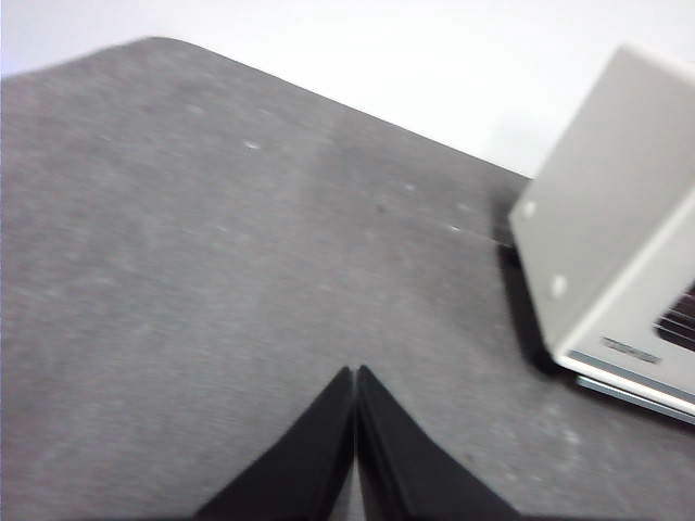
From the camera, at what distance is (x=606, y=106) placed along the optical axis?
0.372 m

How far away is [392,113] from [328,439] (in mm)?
671

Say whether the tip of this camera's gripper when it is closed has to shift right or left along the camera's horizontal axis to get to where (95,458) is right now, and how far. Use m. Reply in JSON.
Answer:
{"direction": "left", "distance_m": 0.107}

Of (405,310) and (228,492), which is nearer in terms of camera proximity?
(228,492)

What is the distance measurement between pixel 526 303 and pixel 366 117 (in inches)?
14.87

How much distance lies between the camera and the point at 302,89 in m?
0.688

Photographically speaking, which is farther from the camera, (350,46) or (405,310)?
(350,46)

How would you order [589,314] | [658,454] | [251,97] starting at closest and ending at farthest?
[589,314] < [658,454] < [251,97]

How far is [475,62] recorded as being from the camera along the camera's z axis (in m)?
0.662

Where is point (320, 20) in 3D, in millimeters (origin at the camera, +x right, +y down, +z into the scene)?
(-46, -316, 649)

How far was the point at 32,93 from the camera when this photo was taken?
0.420 meters

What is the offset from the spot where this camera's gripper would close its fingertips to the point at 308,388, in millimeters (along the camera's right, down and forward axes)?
(-26, 40, 145)

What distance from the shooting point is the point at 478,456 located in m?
0.271

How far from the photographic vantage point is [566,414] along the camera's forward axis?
0.326 meters

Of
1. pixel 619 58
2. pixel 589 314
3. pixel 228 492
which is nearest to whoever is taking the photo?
pixel 228 492

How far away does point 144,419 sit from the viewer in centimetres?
22.2

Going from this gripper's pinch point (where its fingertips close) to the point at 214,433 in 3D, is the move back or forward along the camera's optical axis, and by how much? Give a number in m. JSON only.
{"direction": "forward", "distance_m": 0.104}

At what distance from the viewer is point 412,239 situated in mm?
447

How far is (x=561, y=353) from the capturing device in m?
0.317

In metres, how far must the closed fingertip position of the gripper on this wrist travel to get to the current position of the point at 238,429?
0.134

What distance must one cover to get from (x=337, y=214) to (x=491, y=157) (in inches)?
15.03

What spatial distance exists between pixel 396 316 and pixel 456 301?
0.066m

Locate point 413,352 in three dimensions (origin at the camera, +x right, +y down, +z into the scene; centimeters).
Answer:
(3.8, 6.0, 32.2)

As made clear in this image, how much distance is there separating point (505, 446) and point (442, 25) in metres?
0.547

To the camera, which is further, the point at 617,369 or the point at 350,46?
the point at 350,46

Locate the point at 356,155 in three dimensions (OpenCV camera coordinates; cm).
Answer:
(0.1, -12.0, 56.2)

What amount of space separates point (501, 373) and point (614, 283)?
0.308 feet
